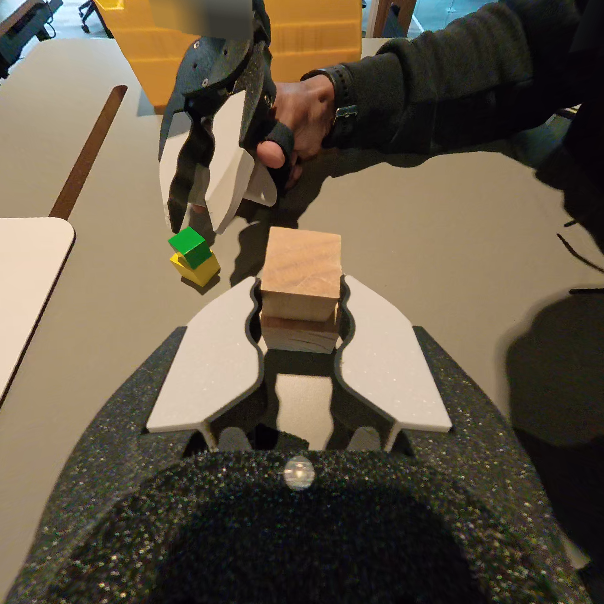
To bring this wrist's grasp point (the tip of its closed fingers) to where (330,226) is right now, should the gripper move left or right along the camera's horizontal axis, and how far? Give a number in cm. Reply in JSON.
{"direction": "right", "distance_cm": 3.0}

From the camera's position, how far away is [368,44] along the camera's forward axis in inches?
17.35

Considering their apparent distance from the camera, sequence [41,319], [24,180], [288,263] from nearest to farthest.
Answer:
[288,263], [41,319], [24,180]

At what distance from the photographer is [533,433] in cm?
17.8

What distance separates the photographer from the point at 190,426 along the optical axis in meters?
0.062

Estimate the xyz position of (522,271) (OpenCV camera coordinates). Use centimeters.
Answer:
(20.8, -2.9, 23.9)

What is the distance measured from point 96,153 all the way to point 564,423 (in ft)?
1.708

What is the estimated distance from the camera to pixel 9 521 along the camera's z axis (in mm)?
150

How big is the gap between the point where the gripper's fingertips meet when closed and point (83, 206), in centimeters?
27.1

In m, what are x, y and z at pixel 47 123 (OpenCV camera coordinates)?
(-0.326, -0.228, 0.325)

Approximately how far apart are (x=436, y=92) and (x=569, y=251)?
20.8 cm

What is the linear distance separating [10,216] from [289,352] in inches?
12.38

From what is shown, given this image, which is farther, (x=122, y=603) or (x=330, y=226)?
(x=330, y=226)

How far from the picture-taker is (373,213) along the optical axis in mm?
268

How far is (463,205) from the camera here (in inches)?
10.87

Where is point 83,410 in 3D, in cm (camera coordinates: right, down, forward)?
(-15.3, 7.6, 17.8)

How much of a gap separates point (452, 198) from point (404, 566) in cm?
32.3

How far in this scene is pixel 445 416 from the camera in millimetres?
65

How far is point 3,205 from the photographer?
0.856 ft

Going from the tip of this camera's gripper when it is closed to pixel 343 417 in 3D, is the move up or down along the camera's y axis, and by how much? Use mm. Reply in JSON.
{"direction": "down", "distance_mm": 44}

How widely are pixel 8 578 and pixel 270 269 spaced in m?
0.223

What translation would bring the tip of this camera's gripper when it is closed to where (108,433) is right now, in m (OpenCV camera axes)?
(-0.045, 0.041, -0.084)

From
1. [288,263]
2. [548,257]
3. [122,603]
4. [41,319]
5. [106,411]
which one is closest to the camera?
[122,603]

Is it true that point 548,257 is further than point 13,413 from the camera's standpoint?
Yes

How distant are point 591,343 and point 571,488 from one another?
11.7cm

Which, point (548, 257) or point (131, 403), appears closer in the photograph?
point (131, 403)

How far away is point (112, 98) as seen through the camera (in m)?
0.354
